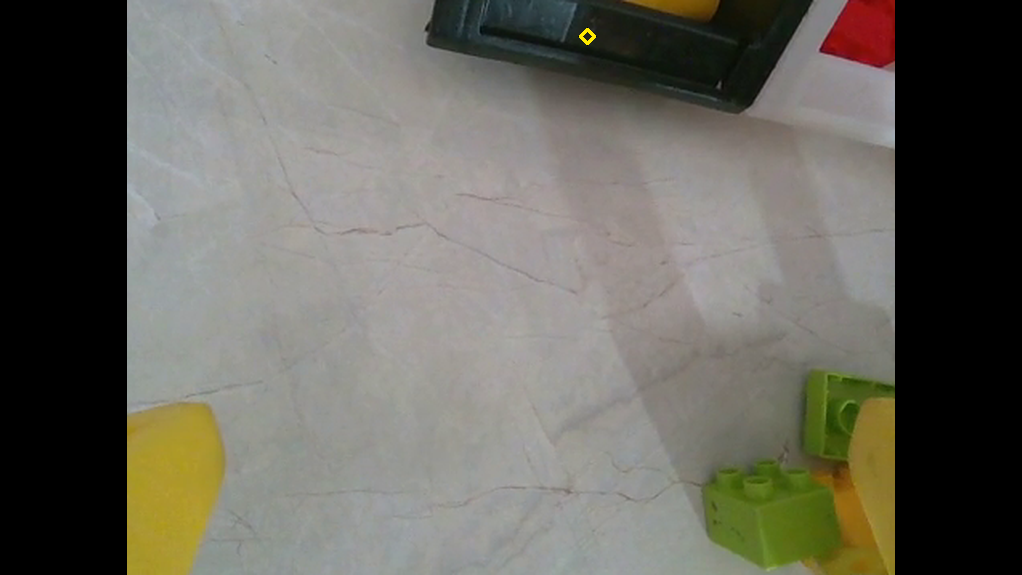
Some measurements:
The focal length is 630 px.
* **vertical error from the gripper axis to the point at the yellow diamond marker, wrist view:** up by 2.9 cm
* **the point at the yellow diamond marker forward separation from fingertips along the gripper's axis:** 14.3 cm
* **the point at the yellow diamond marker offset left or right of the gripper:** right by 1.9 cm
